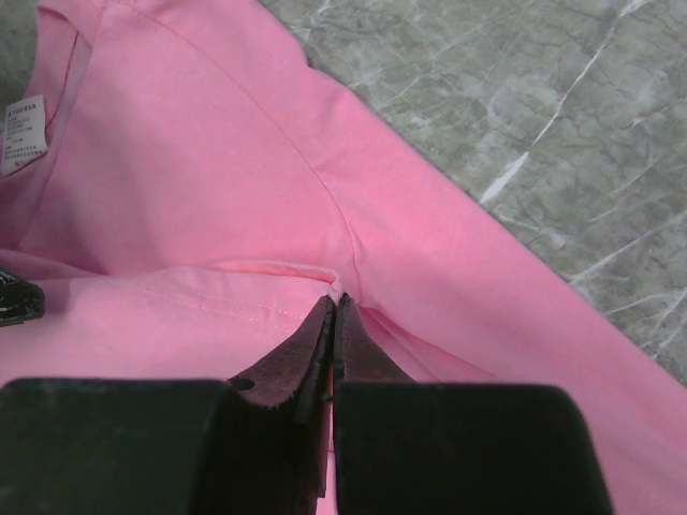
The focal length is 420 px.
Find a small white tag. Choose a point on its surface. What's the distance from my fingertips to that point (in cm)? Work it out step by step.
Where the fingertips would meet: pixel (337, 307), depth ≈ 14.9 cm
Small white tag: pixel (25, 117), depth ≈ 23.9 cm
Ahead = object depth − fingertip depth = 23.9 − 14.9 = 9.0 cm
Right of the fingertips ≈ -18.2 cm
Down from the fingertips ≈ -9.7 cm
Total distance = √(ahead² + right² + down²) = √(9.0² + (-18.2)² + (-9.7)²) = 22.5 cm
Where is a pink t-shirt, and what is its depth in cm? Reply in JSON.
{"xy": [216, 188], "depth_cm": 22.2}
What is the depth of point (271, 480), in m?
0.052
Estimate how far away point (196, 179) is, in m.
0.224
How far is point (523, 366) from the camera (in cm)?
19.4
